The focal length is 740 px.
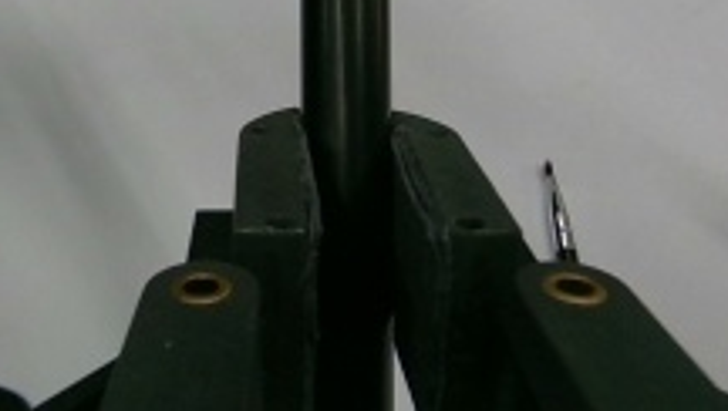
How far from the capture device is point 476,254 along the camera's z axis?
71mm

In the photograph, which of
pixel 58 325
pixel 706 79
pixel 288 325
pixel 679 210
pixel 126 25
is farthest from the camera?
pixel 706 79

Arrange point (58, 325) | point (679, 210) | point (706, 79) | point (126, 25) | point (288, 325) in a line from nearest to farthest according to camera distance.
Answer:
point (288, 325), point (58, 325), point (679, 210), point (126, 25), point (706, 79)

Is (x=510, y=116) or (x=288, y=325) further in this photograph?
(x=510, y=116)

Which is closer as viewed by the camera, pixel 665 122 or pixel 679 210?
pixel 679 210

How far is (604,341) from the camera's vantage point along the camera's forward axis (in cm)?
6.1

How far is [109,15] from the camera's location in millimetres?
276

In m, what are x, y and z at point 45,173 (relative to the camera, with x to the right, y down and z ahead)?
(-0.102, -0.010, 0.224)

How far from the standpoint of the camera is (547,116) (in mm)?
272

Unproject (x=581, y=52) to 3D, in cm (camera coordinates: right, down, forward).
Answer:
(8.5, -6.2, 29.8)

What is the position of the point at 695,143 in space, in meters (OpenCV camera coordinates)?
(0.116, -0.023, 0.272)

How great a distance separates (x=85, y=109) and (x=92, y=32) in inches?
1.71

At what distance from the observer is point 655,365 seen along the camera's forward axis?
0.059 metres

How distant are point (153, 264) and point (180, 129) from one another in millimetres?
55

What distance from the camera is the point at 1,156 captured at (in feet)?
0.741

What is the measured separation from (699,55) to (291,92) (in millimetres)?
167

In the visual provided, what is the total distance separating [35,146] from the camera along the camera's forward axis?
0.230 meters

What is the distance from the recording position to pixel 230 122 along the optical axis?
0.249m

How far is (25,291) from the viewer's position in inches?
7.81

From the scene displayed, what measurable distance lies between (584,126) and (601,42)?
53 millimetres

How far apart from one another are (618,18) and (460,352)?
0.908 feet

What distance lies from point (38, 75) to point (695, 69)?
0.826ft

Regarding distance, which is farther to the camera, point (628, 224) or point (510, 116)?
point (510, 116)
